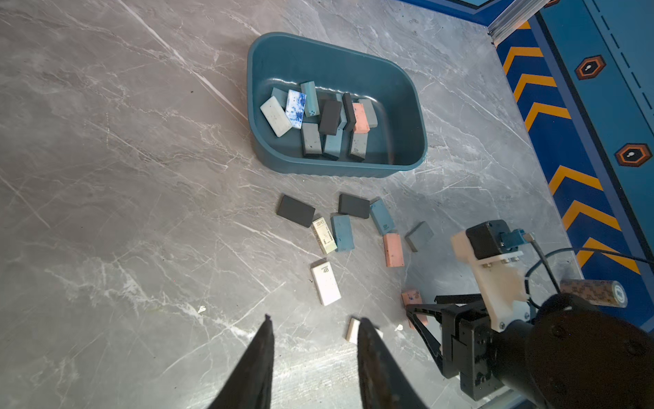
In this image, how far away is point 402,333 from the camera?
0.321 m

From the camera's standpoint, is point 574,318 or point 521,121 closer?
point 574,318

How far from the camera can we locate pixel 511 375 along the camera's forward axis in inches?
8.20

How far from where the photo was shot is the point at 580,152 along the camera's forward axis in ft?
1.832

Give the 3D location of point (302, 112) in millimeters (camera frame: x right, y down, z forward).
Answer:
(-34, -119, 318)

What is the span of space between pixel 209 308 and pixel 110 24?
342mm

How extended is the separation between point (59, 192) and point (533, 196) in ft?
2.503

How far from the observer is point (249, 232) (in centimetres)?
27.5

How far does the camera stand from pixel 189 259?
0.245 m

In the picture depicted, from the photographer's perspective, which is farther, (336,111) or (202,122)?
(336,111)

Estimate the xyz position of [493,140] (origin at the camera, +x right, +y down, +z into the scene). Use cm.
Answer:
(35.5, -12.9, 51.1)

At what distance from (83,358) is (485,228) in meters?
0.385

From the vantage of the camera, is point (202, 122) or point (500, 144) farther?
point (500, 144)

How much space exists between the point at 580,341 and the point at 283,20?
47.9cm

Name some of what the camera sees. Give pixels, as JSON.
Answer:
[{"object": "white eraser", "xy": [352, 329]}]

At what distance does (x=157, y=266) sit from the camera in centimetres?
23.3

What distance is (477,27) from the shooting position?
611 millimetres

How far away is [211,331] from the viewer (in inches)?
9.38
